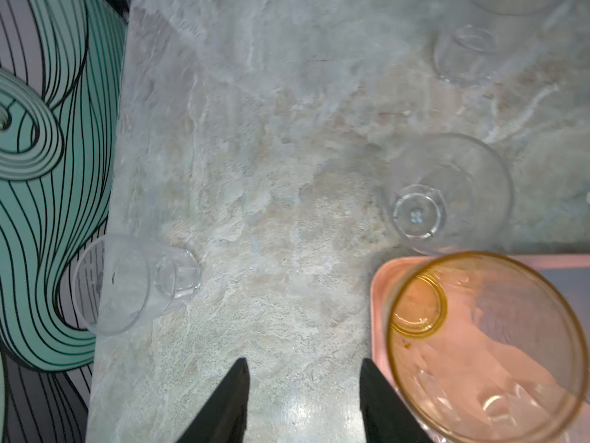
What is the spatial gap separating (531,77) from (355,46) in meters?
0.19

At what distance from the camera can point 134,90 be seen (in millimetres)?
373

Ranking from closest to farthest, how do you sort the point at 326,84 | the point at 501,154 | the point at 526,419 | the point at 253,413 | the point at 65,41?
the point at 526,419
the point at 501,154
the point at 253,413
the point at 326,84
the point at 65,41

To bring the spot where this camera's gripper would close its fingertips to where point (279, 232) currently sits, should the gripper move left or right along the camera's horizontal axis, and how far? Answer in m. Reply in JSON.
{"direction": "left", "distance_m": 0.022}

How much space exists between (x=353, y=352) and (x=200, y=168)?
0.28 metres

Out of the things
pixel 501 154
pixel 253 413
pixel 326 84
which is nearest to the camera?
pixel 501 154

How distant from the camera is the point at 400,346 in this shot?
12.1 cm

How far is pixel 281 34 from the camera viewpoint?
0.33m

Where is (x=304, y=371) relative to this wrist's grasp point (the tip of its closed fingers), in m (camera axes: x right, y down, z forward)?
(0.006, 0.100, 0.171)

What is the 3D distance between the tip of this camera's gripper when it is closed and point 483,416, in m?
0.10

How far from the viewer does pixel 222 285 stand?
30.0cm

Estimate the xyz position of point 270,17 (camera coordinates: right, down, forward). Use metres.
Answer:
(-0.033, -0.252, 0.335)

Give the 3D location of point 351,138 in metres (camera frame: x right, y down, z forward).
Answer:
(0.066, -0.090, 0.287)

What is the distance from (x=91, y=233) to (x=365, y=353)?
1.371 ft

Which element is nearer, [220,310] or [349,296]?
[349,296]

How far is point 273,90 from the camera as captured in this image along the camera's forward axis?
12.58 inches

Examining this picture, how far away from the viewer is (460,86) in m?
0.27

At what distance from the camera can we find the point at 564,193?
0.757 feet

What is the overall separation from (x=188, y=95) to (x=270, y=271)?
0.833 ft

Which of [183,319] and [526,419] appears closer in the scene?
[526,419]

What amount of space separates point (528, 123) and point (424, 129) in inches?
3.89

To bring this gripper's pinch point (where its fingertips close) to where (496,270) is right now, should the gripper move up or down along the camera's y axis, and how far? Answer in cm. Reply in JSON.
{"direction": "up", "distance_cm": 3.0}

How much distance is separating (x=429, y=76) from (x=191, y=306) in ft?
1.23

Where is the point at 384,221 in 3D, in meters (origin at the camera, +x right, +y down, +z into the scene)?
(0.097, 0.001, 0.266)

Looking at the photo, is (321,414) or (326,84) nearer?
(321,414)

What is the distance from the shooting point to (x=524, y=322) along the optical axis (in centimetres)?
11.5

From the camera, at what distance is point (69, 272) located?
1.169ft
